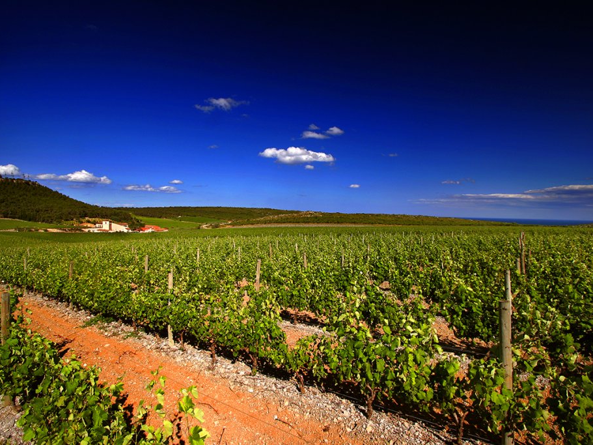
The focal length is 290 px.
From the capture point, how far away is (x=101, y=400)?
3783 mm

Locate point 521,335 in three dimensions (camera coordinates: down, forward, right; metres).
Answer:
(1.42, 3.62, 2.82)

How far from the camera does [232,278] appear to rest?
434 inches

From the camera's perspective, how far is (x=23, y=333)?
4.86m

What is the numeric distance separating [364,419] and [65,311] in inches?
430

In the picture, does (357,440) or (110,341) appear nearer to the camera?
(357,440)

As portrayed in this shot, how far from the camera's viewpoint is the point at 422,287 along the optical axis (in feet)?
30.1

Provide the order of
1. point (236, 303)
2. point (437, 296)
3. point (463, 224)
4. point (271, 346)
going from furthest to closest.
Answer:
point (463, 224) > point (437, 296) > point (236, 303) > point (271, 346)

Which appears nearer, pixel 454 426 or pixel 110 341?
pixel 454 426

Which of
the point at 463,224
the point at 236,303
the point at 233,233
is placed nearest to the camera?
the point at 236,303

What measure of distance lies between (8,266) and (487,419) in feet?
70.2

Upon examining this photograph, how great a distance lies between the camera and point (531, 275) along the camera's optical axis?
9466 mm

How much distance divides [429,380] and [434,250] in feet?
41.6

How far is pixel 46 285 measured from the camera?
11163 millimetres

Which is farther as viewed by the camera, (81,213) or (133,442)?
(81,213)

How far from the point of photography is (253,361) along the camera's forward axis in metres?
5.70

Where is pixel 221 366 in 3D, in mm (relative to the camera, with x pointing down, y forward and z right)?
(3050, 6129, -1579)

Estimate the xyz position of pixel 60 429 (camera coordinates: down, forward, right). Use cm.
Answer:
(220, 308, -250)

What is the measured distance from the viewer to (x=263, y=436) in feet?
13.5

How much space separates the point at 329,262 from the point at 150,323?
22.2ft

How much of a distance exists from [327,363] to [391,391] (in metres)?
1.09

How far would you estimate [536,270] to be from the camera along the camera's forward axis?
378 inches

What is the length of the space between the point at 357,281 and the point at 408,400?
4.09m
